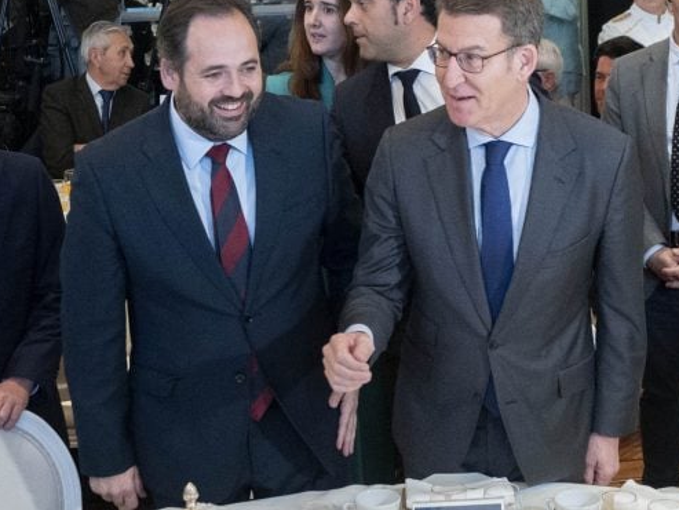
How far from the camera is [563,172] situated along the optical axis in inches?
93.1

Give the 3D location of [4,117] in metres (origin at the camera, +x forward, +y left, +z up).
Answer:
(6.57, 1.71, 0.70)

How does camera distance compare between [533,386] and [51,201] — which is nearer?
[533,386]

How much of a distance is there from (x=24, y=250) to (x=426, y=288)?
92cm

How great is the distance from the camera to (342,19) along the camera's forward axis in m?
3.51

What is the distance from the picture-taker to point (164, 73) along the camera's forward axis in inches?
93.3

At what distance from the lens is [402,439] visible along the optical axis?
251 centimetres

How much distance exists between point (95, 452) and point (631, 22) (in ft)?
12.4

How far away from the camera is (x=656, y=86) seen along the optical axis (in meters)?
3.43

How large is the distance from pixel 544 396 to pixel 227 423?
60cm

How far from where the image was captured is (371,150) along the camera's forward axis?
307 cm

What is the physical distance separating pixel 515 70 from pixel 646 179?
121 cm

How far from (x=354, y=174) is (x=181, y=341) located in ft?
2.86

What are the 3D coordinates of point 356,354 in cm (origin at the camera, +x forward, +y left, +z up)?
(217, -3, -17)

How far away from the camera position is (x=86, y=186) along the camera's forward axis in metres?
2.36

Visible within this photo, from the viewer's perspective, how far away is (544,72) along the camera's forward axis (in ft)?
13.7

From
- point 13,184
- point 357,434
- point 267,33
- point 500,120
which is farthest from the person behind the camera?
point 267,33

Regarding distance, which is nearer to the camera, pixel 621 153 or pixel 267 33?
pixel 621 153

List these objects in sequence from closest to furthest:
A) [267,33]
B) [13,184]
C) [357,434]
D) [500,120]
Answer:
[500,120] < [13,184] < [357,434] < [267,33]

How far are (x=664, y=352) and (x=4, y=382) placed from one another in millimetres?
1801

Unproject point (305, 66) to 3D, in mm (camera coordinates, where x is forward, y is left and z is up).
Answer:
(3601, 97, 530)

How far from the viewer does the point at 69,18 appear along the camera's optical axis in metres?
6.79

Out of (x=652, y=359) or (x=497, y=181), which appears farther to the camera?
(x=652, y=359)
